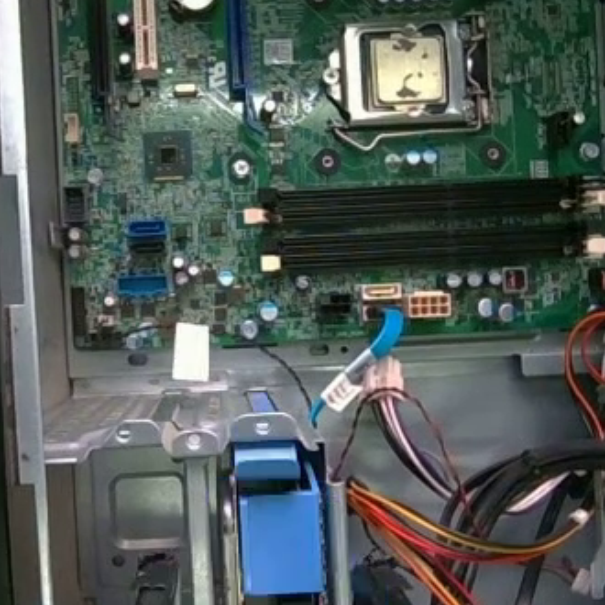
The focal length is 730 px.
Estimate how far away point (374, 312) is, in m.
0.32
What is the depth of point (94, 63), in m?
0.32
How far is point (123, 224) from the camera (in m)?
0.33
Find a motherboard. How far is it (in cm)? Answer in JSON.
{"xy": [329, 66], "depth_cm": 32.5}
